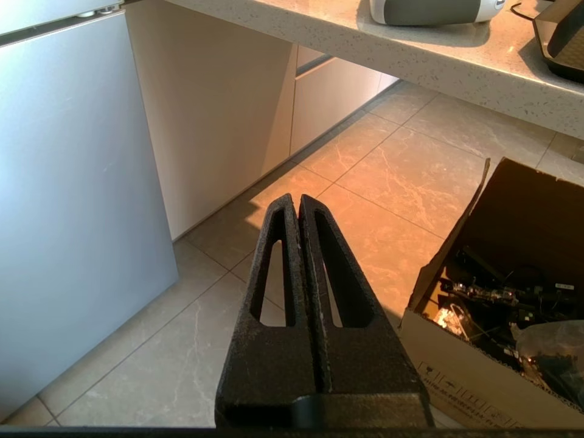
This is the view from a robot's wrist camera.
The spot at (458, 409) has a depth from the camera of 93 cm.
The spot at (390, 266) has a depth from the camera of 130 cm.
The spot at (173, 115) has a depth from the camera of 95 cm.
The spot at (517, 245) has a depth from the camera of 112 cm.
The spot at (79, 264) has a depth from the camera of 83 cm.
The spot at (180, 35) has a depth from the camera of 85 cm.
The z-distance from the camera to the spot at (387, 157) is 173 cm.
